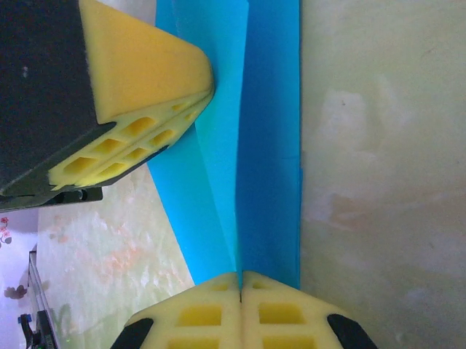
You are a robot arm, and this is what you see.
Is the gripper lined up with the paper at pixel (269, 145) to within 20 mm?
No
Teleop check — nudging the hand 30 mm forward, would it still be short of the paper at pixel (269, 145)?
No
